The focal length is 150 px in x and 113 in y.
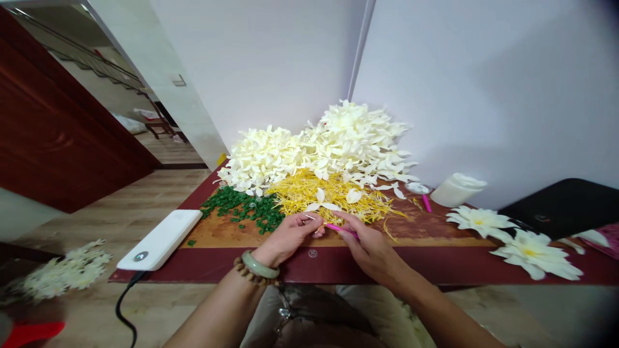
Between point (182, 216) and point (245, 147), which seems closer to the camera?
point (182, 216)

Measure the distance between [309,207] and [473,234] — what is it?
0.345m

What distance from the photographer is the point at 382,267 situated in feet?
0.634

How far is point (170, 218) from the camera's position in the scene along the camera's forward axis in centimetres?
34.5

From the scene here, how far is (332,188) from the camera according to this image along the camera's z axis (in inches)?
16.15

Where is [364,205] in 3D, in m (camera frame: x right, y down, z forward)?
(0.153, 0.105, 0.375)

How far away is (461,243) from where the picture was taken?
0.298m

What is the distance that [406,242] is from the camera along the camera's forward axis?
0.993ft

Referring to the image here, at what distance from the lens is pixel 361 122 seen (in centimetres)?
40.8

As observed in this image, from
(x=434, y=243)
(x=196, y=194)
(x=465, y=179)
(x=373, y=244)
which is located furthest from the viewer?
(x=196, y=194)

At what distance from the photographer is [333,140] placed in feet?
1.635

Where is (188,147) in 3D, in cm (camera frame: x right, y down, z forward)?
(-261.9, -80.8, 348.5)

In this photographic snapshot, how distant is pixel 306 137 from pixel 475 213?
48.5 centimetres

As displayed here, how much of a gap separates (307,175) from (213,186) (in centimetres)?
30.9

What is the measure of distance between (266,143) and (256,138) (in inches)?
1.43

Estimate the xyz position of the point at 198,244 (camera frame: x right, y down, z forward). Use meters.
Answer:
(-0.219, 0.198, 0.317)

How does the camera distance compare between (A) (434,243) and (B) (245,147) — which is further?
(B) (245,147)

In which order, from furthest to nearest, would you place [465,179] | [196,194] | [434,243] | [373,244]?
[196,194] > [465,179] > [434,243] > [373,244]

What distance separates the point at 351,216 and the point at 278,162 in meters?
0.278

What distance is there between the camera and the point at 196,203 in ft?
1.403

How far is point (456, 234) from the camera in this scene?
315 mm

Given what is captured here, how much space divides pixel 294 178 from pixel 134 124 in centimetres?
541.4
